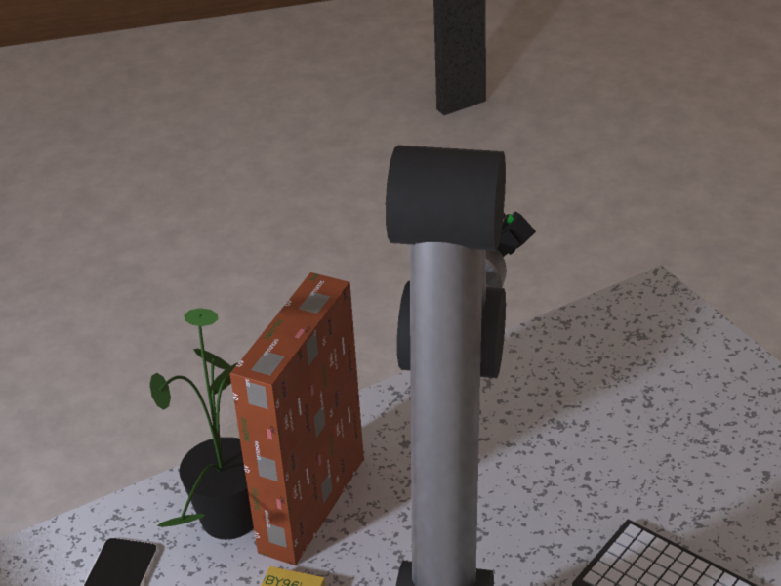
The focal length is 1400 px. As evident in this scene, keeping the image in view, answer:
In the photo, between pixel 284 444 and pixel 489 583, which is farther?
pixel 284 444

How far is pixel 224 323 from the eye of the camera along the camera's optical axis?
10.766ft

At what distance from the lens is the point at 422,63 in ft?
13.775

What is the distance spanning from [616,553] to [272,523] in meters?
0.428

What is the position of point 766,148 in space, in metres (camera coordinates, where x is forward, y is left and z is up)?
(3.757, -1.008, 0.386)

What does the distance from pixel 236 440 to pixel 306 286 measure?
0.242 meters

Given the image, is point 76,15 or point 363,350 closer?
point 363,350

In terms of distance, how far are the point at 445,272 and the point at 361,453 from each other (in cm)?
64.2

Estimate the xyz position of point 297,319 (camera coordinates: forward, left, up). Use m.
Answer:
(1.667, 0.111, -0.032)

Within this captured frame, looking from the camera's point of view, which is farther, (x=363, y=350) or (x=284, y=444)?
(x=363, y=350)

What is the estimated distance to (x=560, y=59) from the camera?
418.4cm

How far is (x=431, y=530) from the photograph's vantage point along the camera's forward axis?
57.45 inches

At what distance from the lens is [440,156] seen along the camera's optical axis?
1283mm

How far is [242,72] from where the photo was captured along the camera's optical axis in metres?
4.205

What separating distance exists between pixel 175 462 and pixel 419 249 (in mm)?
1735

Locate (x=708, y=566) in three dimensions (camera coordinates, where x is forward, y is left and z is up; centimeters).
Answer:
(172.2, -39.0, -33.6)

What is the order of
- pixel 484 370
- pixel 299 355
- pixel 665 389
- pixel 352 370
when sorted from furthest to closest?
1. pixel 665 389
2. pixel 352 370
3. pixel 299 355
4. pixel 484 370

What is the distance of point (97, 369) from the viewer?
10.412 ft

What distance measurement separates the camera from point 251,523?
1.811 m

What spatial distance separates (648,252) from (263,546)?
187.6 centimetres

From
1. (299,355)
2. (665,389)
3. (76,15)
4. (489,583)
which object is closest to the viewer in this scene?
(489,583)

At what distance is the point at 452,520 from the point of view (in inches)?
57.06

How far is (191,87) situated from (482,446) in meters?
2.480
